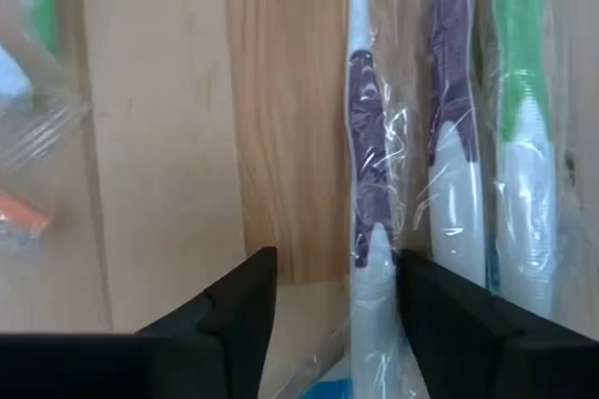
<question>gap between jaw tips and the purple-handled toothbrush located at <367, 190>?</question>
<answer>About 2.7 cm.</answer>
